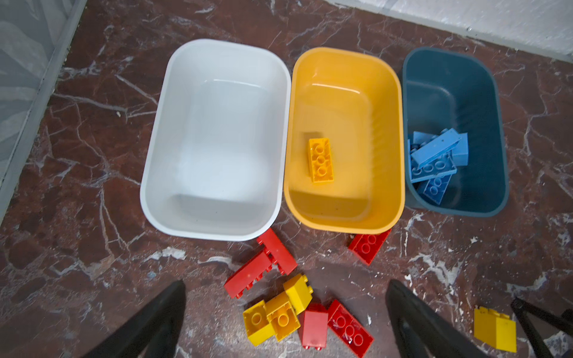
- Which is nearer in depth, the spot at x=307, y=325 or the spot at x=204, y=25?
= spot at x=307, y=325
- How far away from the viewer does the spot at x=59, y=112 sit (inches)?
= 11.7
- I want to know how far the spot at x=335, y=283 is from the camera. Answer in inches.
= 11.9
- What distance separates the spot at x=454, y=240 from the spot at x=416, y=281 (inches)?
= 3.8
- is the spot at x=454, y=240 further away than 20 inches from cam
= nope
- depth from camera for the spot at x=416, y=281
Answer in inches.
= 12.5
- What is the distance between the camera and the spot at x=124, y=77 (inches)?
= 12.6
